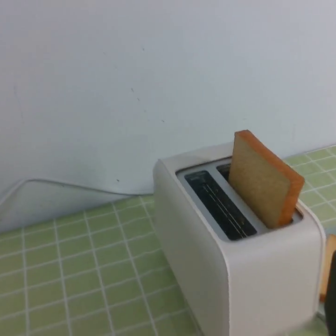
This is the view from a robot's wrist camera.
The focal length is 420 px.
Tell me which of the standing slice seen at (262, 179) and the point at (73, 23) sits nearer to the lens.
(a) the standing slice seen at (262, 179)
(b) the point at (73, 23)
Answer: a
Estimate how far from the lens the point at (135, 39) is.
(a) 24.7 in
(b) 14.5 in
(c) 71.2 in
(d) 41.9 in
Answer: a
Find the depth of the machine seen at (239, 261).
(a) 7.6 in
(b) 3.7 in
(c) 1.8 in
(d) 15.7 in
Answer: d
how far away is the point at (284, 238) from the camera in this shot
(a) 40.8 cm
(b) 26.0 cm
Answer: a
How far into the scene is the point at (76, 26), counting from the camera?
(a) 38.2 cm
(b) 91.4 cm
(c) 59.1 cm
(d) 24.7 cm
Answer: c
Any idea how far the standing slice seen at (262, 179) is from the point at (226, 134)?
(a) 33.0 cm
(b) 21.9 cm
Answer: a
